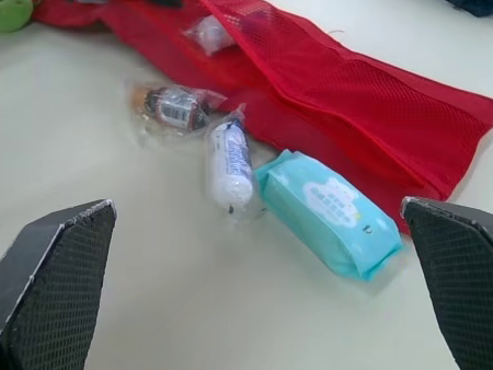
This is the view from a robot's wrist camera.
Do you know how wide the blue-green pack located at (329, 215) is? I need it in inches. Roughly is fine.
Approx. 2 in
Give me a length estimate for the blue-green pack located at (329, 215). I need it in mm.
Approx. 97 mm
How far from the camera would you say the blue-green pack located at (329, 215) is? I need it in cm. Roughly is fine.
Approx. 26 cm
